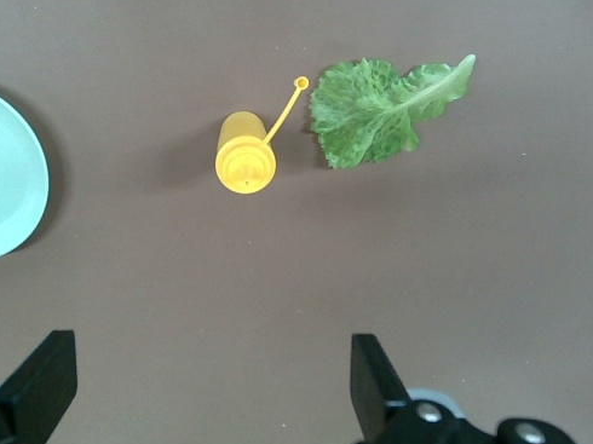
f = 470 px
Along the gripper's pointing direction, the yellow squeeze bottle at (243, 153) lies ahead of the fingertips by 20.3 cm.
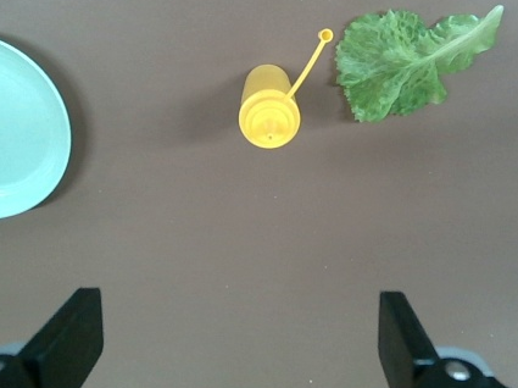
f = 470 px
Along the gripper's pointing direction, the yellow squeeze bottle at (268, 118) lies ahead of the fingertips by 19.9 cm.
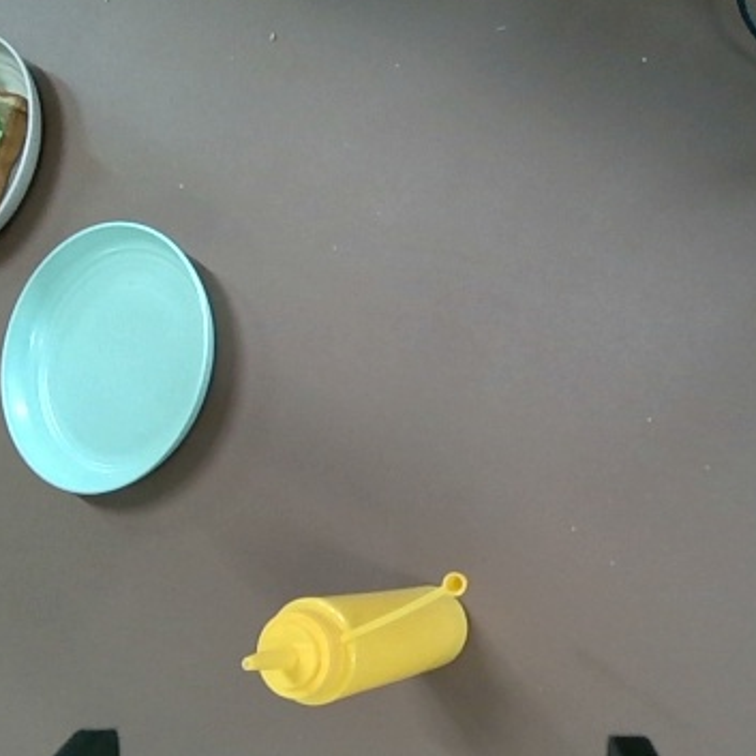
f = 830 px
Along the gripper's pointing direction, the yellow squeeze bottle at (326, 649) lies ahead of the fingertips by 18.6 cm.
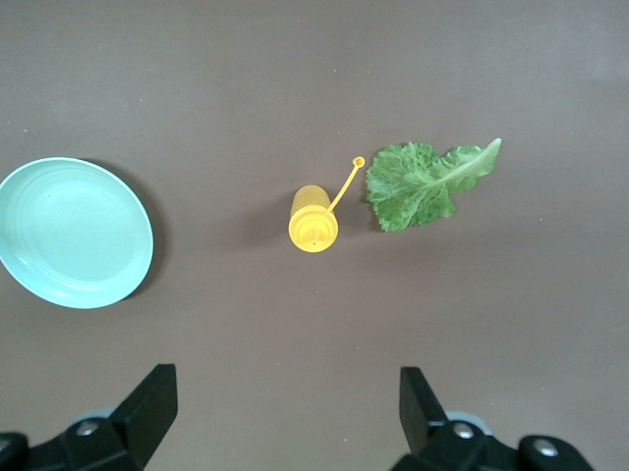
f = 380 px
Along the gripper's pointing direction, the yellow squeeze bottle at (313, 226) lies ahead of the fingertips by 20.1 cm.
